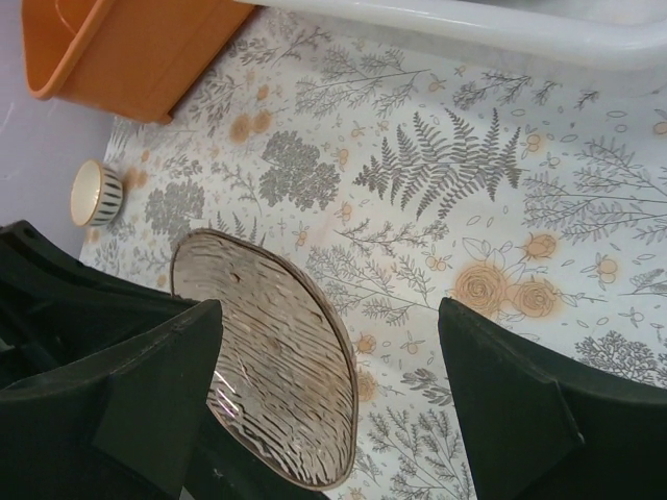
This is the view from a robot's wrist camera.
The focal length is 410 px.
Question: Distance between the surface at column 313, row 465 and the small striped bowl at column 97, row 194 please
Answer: ~59.0 cm

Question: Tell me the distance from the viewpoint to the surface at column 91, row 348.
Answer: ~23.8 cm

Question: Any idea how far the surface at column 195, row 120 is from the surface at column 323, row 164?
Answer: ~26.5 cm

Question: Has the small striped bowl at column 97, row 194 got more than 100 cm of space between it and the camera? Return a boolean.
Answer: false

